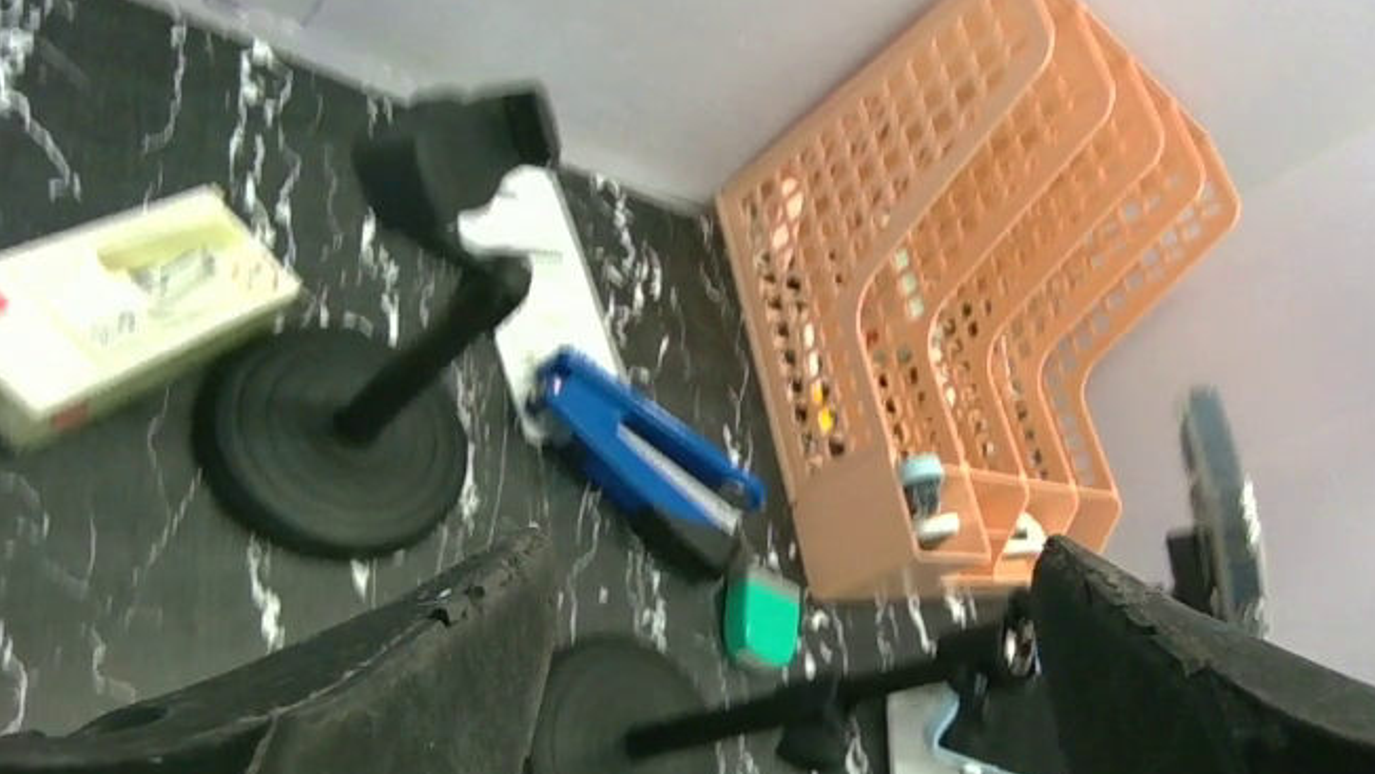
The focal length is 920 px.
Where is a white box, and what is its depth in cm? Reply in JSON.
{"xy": [98, 308], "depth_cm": 32.2}
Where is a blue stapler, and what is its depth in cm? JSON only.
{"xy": [646, 458], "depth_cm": 49.9}
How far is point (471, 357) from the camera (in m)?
0.476
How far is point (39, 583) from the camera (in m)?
0.307
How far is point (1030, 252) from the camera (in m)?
0.755
